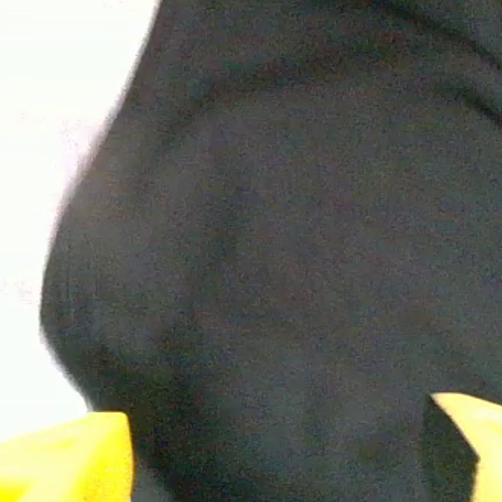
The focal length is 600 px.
Prompt: Would the black cloth at pixel (397,175) remain out ahead of the end effector after it moves 5.7 inches forward? Answer yes or no.
Response: No

